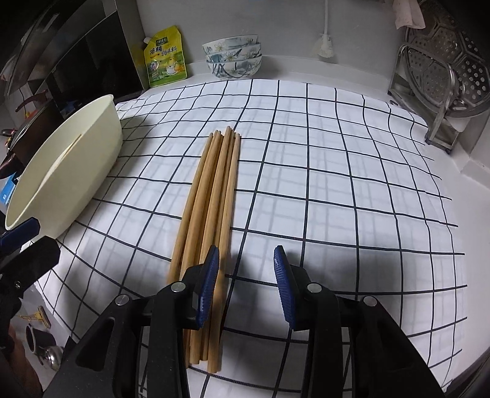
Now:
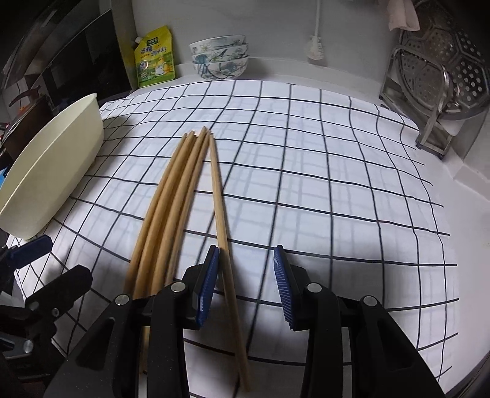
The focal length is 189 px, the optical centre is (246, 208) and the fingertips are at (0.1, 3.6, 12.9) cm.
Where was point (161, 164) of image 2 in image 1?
[190, 163]
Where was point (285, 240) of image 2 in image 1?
[317, 232]
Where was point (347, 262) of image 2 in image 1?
[369, 251]
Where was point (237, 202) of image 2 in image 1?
[272, 199]
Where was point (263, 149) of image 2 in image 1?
[288, 148]
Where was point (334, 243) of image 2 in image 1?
[359, 234]
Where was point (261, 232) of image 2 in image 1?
[295, 226]
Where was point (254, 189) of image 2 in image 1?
[284, 186]
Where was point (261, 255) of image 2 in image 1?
[296, 246]
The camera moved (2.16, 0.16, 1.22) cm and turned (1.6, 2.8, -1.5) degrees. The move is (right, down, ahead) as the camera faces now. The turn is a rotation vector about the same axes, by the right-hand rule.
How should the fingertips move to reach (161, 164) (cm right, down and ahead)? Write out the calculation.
In image 1: (190, 163)
Lens distortion: too large to triangulate
Depth by eye ≈ 18.8 cm
Right of the camera ≈ -9.2 cm
Down from the camera ≈ -4.9 cm
From the fingertips = (right, down, depth) - fingertips = (-9.2, -4.9, 18.8) - (0.1, 3.6, 12.9) = (-9.3, -8.5, 5.9) cm
Between the fingers? no
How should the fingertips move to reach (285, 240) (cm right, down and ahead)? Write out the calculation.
In image 1: (317, 232)
Lens distortion: too large to triangulate
Depth by eye ≈ 13.5 cm
Right of the camera = (x - centre x) × depth / focal length = (285 - 246) × 13.5 / 189 = 2.8 cm
Down from the camera = (y - centre y) × depth / focal length = (240 - 208) × 13.5 / 189 = 2.3 cm
From the fingertips = (right, down, depth) - fingertips = (2.8, 2.3, 13.5) - (0.1, 3.6, 12.9) = (2.7, -1.3, 0.6) cm
Between the fingers? maybe
